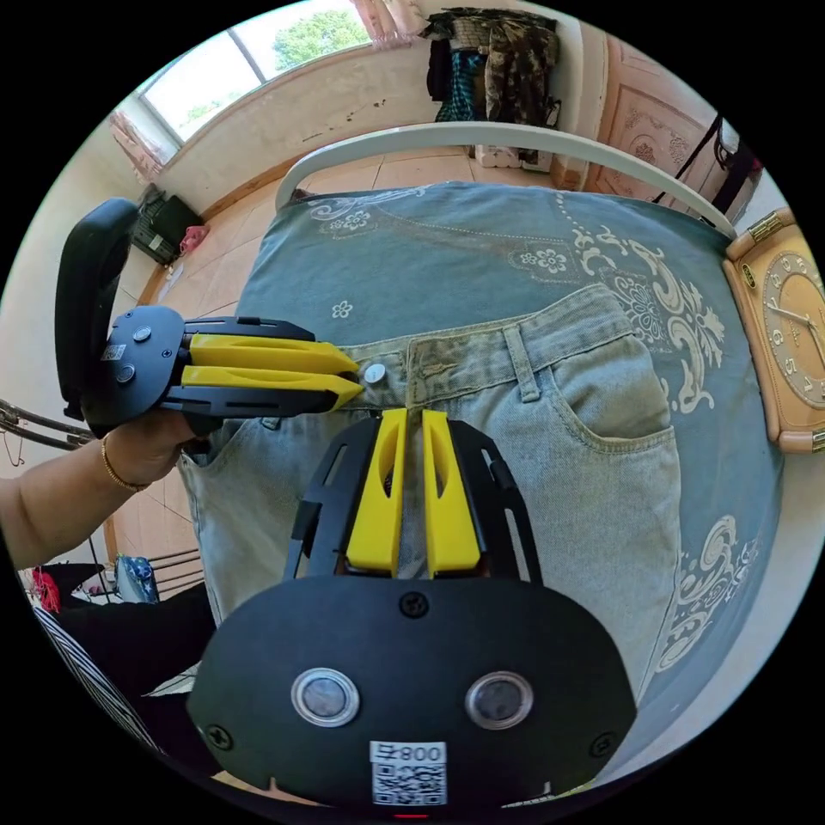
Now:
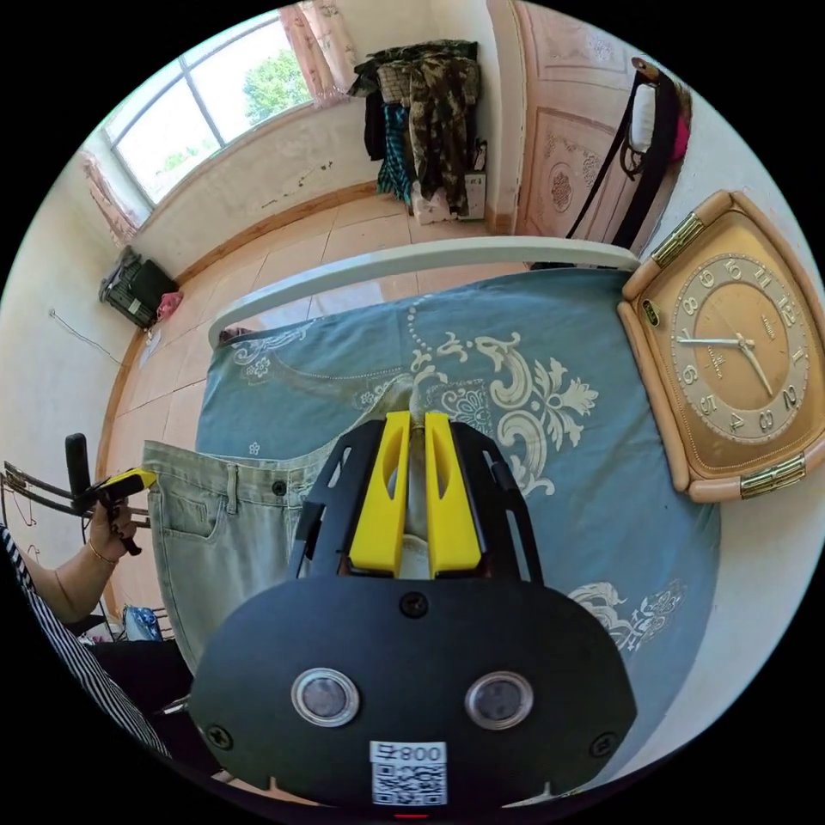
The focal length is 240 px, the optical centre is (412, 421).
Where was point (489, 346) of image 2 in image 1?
[642, 251]
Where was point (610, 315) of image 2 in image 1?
[718, 268]
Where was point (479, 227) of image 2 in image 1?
[545, 179]
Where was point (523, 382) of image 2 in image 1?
[676, 294]
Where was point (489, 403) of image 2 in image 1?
[656, 301]
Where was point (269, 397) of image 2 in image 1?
[371, 248]
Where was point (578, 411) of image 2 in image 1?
[716, 336]
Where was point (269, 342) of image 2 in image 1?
[366, 199]
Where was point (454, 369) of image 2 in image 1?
[617, 258]
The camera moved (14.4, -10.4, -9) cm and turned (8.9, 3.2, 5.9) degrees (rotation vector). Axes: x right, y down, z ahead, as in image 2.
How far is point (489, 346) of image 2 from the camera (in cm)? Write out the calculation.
Match in image 1: (642, 251)
Lens distortion: too large to triangulate
Estimated depth ≈ 29.6 cm
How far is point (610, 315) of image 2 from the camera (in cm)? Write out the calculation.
Match in image 1: (718, 268)
Lens distortion: too large to triangulate
Estimated depth ≈ 27.4 cm
